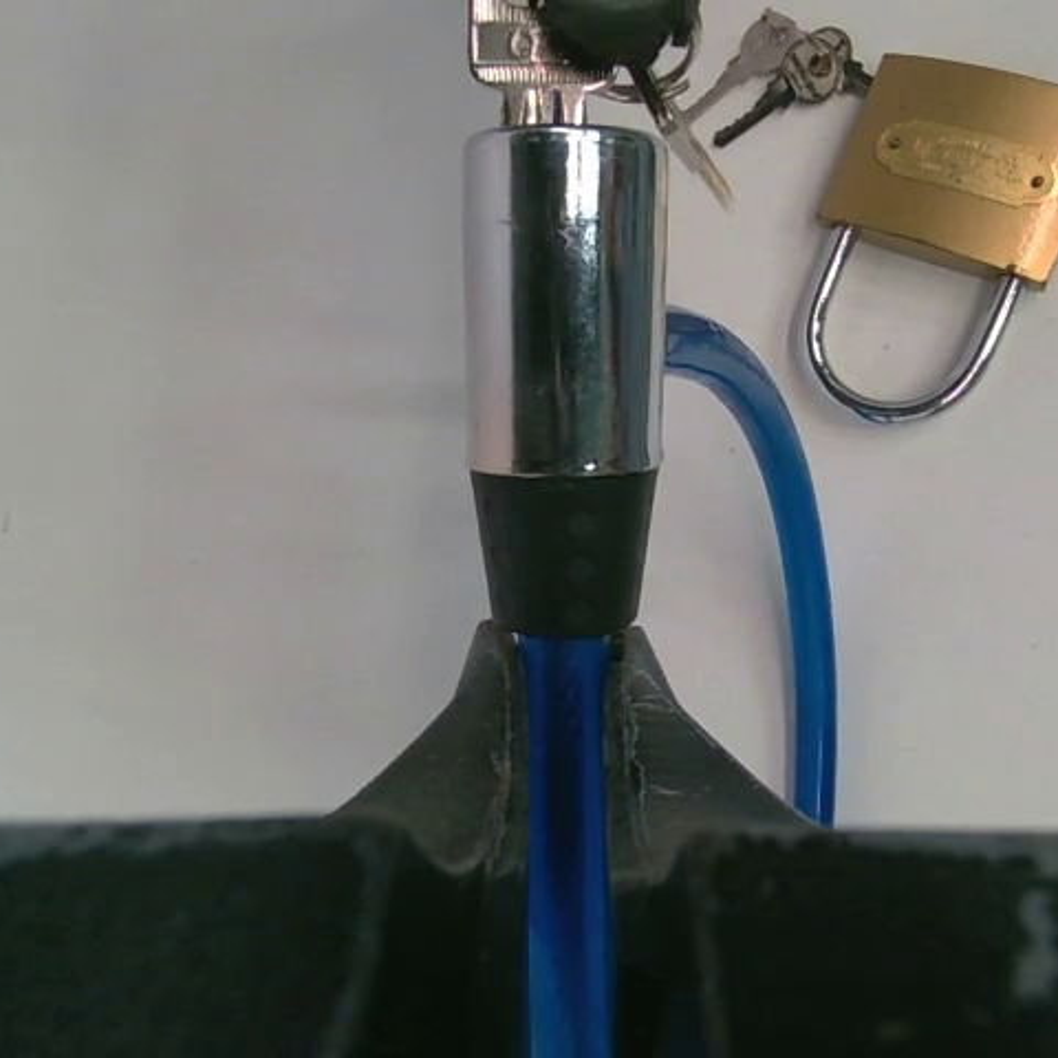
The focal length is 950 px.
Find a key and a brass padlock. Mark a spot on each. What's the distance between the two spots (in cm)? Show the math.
Key: pixel (765, 42), depth ~ 29.5 cm
Brass padlock: pixel (981, 142), depth ~ 25.6 cm
Offset across the image ~ 7.0 cm
Depth offset = 29.5 - 25.6 = 3.9 cm
Total distance = sqrt(offset across the image**2 + depth offset**2) = sqrt(7.0**2 + 3.9**2) = 8.0 cm
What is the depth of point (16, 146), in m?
0.43
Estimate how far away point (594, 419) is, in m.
0.11
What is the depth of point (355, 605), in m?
0.35
